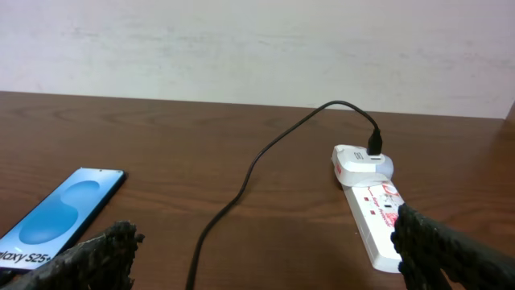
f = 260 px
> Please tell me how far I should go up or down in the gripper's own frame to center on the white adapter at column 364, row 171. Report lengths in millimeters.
93 mm down.
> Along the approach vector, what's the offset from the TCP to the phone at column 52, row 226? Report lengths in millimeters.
About 145 mm.
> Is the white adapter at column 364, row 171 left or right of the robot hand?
Right.
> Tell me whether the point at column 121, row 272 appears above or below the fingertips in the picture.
Below.
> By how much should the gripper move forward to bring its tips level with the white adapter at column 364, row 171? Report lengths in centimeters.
About 20.6 cm.
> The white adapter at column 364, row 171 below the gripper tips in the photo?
No.
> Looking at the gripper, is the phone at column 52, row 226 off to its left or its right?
Left.
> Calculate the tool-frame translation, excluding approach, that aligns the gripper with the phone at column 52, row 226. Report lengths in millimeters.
221 mm left / 127 mm down.
